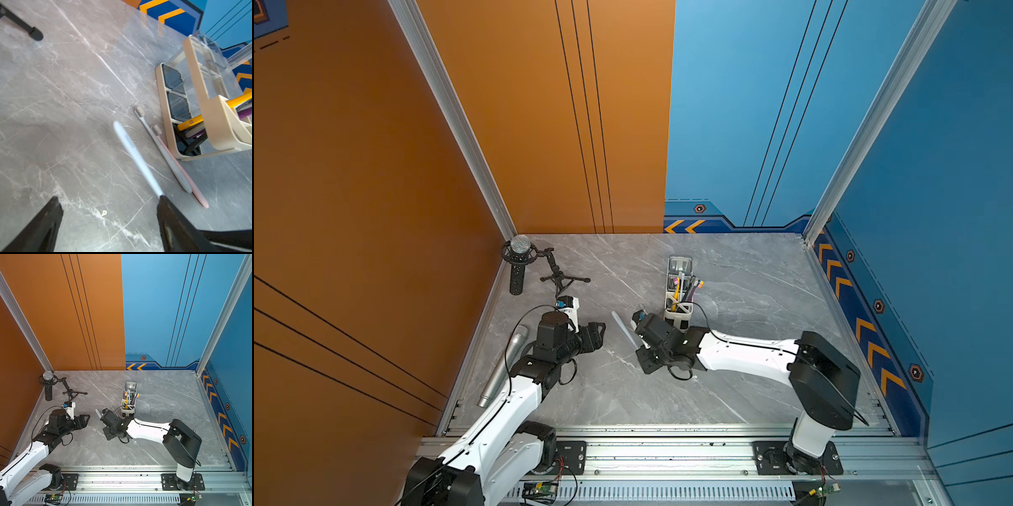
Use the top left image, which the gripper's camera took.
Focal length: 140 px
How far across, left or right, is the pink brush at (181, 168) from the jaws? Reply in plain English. Maybe 142 mm right.
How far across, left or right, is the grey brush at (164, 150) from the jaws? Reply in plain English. Maybe 105 mm right.
